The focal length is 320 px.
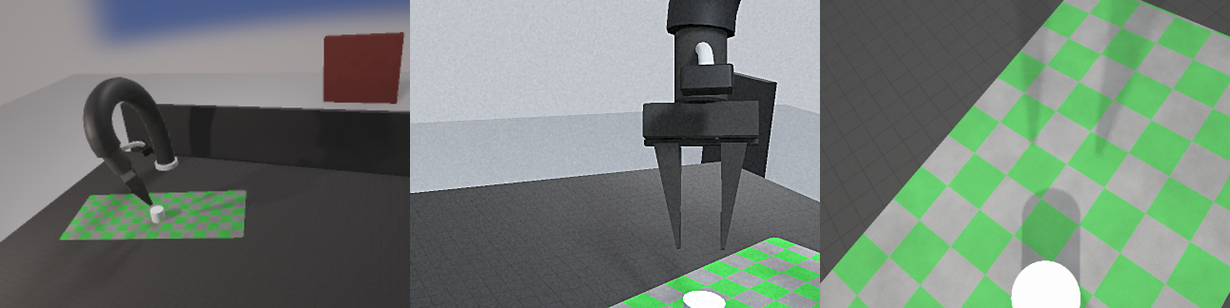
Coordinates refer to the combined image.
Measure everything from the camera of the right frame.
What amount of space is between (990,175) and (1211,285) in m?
0.179

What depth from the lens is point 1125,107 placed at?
27.2cm

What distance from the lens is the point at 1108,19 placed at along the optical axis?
312 mm

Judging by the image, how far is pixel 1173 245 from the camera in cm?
22.4

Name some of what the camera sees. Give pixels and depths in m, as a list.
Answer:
- cylinder (1045, 297): 0.189 m

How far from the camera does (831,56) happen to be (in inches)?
13.62

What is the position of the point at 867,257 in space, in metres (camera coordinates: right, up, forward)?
(-0.124, -0.082, 0.253)

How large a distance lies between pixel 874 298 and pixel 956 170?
0.379 ft

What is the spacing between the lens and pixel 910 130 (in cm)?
29.6

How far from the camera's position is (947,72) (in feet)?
1.036

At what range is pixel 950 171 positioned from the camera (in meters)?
0.272

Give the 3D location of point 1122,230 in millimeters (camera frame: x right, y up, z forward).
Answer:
(72, -56, 233)

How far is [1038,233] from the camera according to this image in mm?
241

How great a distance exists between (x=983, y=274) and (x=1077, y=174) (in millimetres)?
105
